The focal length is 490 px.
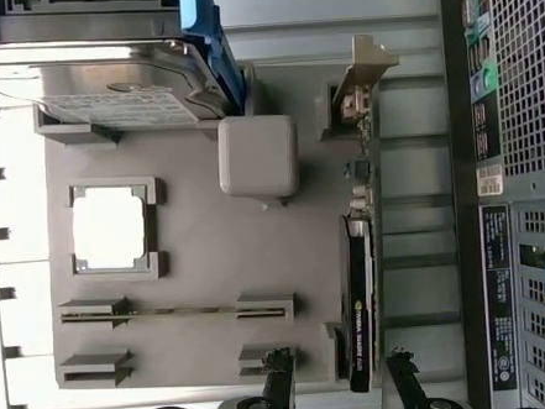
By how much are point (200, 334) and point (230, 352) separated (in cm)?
2.3

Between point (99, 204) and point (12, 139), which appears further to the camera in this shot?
point (12, 139)

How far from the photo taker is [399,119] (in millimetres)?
321

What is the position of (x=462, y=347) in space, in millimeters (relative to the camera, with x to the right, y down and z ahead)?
(128, 96, 313)

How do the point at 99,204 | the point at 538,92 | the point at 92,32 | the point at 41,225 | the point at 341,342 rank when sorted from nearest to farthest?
1. the point at 92,32
2. the point at 538,92
3. the point at 341,342
4. the point at 99,204
5. the point at 41,225

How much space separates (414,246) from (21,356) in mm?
276

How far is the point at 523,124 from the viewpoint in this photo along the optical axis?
0.768ft

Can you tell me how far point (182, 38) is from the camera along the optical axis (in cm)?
17.7

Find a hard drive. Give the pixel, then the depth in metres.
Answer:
(104,79), 0.206 metres

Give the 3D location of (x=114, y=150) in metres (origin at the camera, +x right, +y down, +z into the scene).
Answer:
(-0.102, -0.035, 0.327)

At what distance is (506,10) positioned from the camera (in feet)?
0.809

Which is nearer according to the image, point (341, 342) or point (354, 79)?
point (354, 79)

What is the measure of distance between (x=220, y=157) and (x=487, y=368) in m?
0.230

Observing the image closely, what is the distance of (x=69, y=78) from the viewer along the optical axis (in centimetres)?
20.3

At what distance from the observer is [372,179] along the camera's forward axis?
24.0 centimetres

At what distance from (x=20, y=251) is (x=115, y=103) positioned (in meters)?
0.153

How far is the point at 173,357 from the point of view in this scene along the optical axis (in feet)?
1.054

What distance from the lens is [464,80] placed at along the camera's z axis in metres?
0.301
